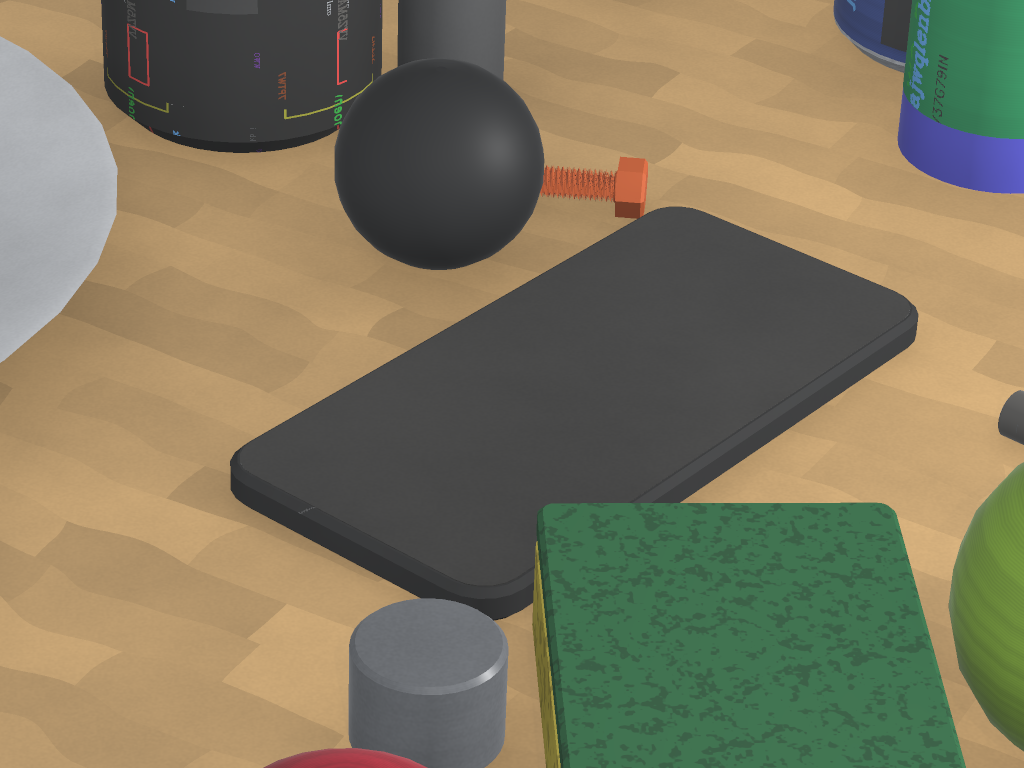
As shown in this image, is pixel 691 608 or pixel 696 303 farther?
pixel 696 303

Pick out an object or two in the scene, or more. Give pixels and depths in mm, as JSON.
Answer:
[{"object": "phone", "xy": [571, 403], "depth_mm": 669}, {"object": "ball", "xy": [439, 164], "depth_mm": 700}]

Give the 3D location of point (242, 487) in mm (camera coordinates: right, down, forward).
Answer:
(-55, 21, 643)

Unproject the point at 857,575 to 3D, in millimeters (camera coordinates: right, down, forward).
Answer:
(64, 35, 583)

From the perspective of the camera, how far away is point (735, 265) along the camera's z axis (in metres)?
0.72

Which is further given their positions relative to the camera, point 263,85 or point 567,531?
point 263,85

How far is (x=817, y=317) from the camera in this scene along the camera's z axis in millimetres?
703

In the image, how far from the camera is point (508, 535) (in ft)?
2.06

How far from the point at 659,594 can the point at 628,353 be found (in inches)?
4.70

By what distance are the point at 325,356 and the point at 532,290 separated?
0.05 metres

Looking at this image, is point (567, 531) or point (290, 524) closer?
point (567, 531)

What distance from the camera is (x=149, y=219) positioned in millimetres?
747

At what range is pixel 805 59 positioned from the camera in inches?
32.75

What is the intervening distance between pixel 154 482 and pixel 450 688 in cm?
11.6

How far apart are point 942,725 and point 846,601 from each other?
1.50 inches

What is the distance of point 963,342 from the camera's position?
0.71 m

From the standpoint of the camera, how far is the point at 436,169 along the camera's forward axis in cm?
70.0

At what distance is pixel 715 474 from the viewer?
65.8cm
